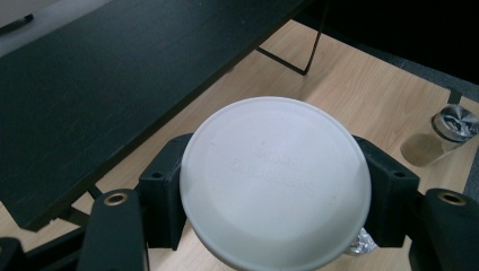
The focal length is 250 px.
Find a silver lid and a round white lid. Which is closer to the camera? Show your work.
Silver lid: at (454, 121), depth ≈ 43.8 cm
Round white lid: at (275, 183), depth ≈ 8.9 cm
Depths: 8.9 < 43.8
Closer to the camera: round white lid
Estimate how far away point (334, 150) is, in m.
0.097
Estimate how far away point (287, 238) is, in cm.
8.0
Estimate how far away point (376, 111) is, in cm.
62.5
